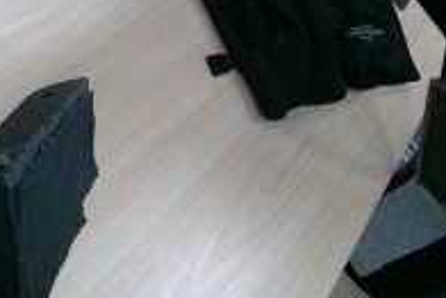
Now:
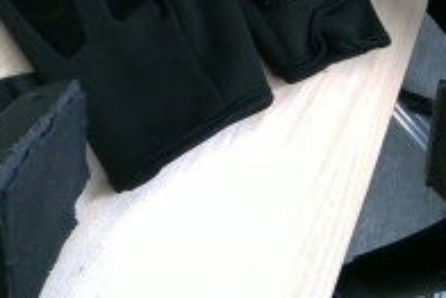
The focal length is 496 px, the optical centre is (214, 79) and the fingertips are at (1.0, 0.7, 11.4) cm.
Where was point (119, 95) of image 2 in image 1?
[271, 71]
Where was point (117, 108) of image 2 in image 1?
[270, 76]
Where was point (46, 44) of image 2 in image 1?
[239, 40]
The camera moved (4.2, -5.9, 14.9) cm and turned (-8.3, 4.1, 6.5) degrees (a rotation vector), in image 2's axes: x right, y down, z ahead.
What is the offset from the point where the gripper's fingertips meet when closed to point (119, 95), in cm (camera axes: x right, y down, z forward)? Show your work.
Match in image 1: (271, 71)
Lens distortion: small
With the camera's turn undone = (271, 71) rotated by (8.3, -4.1, -6.5) degrees = (230, -6)
Shift in x = 230 - 119 = 111 px
Pixels from centre = 230 - 214 = 16 px
Depth = (focal length × move right - pixels from centre × move ahead) / shift = (496 × 4.2 - 16 × 14.9) / 111 = (2083.2 - 238.4) / 111 = 1844.8 / 111 = 16.6 cm
Right of the camera = (x - centre x) × depth / focal length = (119 - 214) × 16.6 / 496 = -3.2 cm
Down from the camera = (y - centre y) × depth / focal length = (95 - 79) × 16.6 / 496 = 0.5 cm
Offset = (right, down, depth) - fingertips = (-3.2, 0.5, 16.6) - (1.0, 0.7, 11.4) = (-4.2, -0.2, 5.2) cm
If I closed now, would that point be between the fingertips? no
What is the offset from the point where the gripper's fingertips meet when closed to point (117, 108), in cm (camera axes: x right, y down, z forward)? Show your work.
Match in image 1: (270, 76)
Lens distortion: small
With the camera's turn undone = (270, 76) rotated by (8.3, -4.1, -6.5) degrees = (230, 0)
Shift in x = 230 - 117 = 113 px
Pixels from centre = 230 - 214 = 16 px
Depth = (focal length × move right - pixels from centre × move ahead) / shift = (496 × 4.2 - 16 × 14.9) / 113 = (2083.2 - 238.4) / 113 = 1844.8 / 113 = 16.3 cm
Right of the camera = (x - centre x) × depth / focal length = (117 - 214) × 16.3 / 496 = -3.2 cm
Down from the camera = (y - centre y) × depth / focal length = (108 - 79) × 16.3 / 496 = 1.0 cm
Offset = (right, down, depth) - fingertips = (-3.2, 1.0, 16.3) - (1.0, 0.7, 11.4) = (-4.2, 0.3, 4.9) cm
If I closed now, would that point be between the fingertips? no
